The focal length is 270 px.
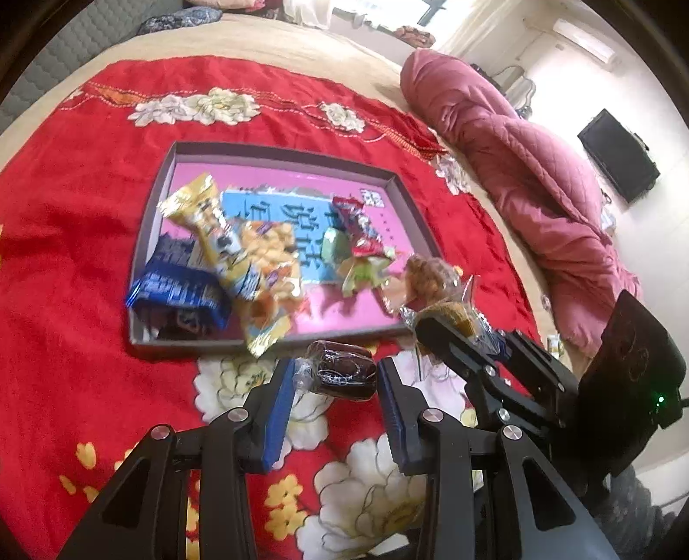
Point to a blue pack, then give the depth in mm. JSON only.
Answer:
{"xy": [179, 293], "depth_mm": 145}

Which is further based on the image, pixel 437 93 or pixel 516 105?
pixel 516 105

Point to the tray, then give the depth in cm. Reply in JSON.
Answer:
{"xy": [279, 152], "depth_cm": 28.7}

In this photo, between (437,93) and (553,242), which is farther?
(437,93)

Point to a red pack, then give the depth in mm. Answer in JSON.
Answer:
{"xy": [357, 223], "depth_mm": 256}

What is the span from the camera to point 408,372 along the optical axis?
0.238 meters

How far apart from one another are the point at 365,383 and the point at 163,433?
0.083 metres

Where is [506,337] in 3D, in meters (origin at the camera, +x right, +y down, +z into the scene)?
(0.109, 0.037, 0.154)

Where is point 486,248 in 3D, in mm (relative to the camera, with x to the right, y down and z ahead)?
(259, -60, 441)

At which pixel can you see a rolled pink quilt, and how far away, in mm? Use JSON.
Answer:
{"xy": [518, 171], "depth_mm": 595}

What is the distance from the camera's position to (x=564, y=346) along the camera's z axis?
1.467 feet

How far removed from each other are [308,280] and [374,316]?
7.0 centimetres

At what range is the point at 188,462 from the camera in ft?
0.184

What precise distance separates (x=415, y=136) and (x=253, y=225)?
460 mm

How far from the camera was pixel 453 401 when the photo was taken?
0.774ft

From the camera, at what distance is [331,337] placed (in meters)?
0.191

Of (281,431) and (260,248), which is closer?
(281,431)

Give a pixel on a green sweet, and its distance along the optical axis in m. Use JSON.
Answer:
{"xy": [336, 249], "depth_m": 0.271}

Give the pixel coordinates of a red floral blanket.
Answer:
(84, 215)

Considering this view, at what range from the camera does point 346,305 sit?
0.244 metres

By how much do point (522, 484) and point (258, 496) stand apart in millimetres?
162

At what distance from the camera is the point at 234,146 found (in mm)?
260

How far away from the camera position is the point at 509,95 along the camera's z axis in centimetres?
240.7
